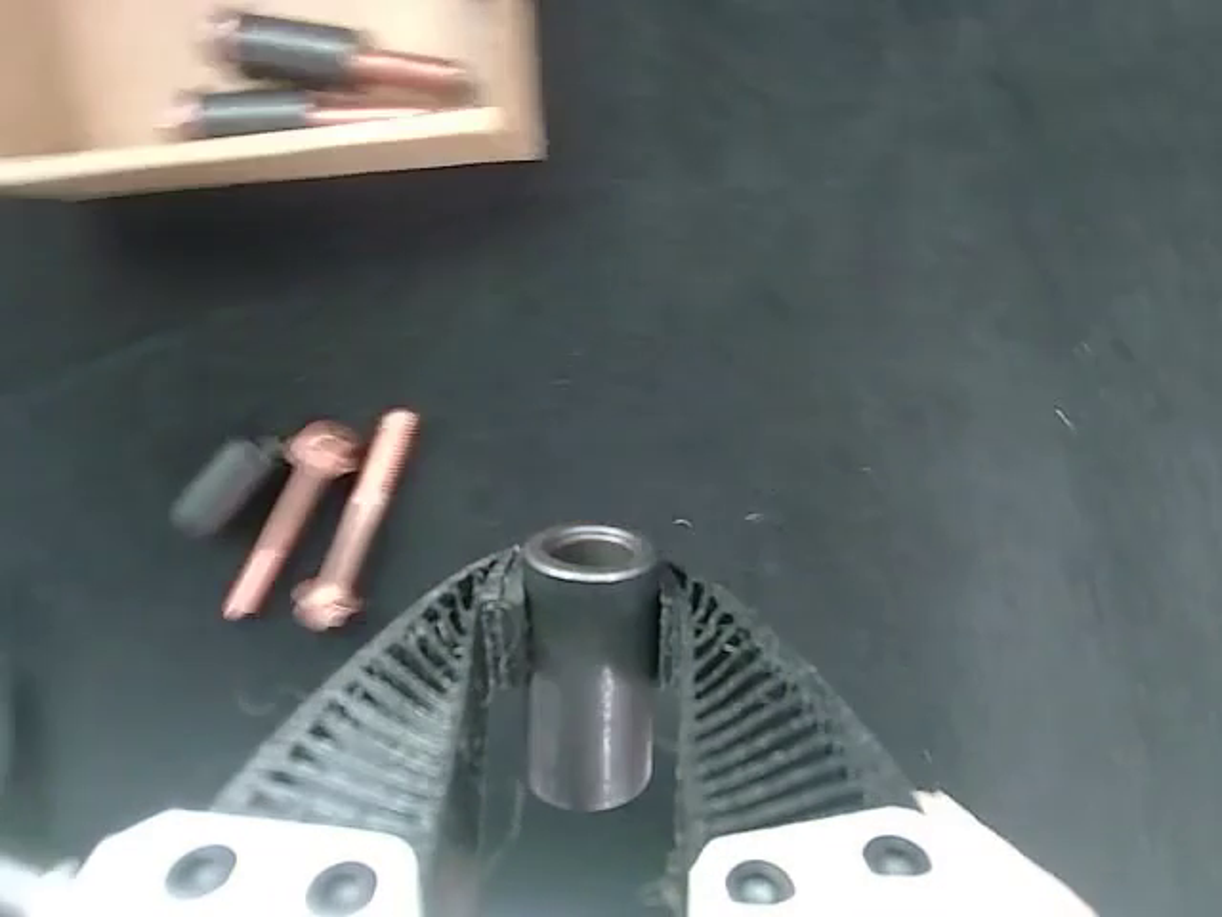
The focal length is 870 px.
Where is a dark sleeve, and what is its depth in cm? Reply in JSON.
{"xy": [589, 688], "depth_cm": 12.4}
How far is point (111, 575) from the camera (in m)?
0.314
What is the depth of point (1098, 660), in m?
0.259
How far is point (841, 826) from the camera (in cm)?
8.1
